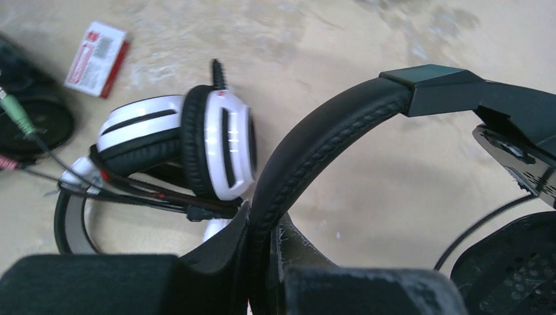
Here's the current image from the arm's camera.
**Question:** The small red-and-white box and the white-and-black headset: which of them is farther from the lens?
**Answer:** small red-and-white box

**Question:** The small red-and-white box — real length (meters)? Just the number.
**Answer:** 0.076

